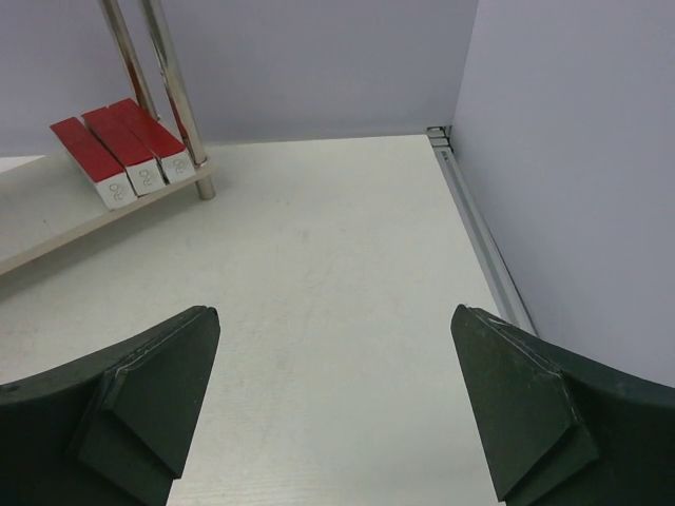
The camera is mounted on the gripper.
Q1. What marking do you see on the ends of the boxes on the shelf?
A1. Each white end has a small outlined marking printed on it.

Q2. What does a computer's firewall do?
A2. It monitors network traffic and blocks connections that its rules don't allow.

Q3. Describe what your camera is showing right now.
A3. I see a mostly bare white surface between two dark gripper fingers, with three red and white boxes on a raised shelf at the upper left and a plain pale wall on the right.

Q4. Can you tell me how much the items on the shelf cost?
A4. No, I can't tell their price.

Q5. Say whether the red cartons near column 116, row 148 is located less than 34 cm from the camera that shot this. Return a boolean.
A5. false

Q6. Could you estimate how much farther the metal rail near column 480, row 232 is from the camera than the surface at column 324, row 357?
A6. about 13.9 cm

